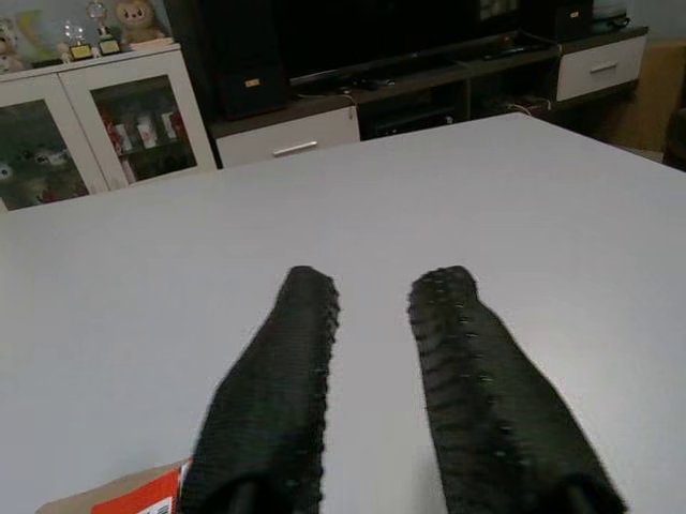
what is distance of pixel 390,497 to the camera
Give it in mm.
Maybe 155 mm.

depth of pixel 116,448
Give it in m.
It's about 0.195 m away.

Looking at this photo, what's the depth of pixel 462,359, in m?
I'd estimate 0.068 m.

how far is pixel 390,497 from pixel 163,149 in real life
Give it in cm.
130.1 cm

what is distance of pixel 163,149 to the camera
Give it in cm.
126.7 cm from the camera.

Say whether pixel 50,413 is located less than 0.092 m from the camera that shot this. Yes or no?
no

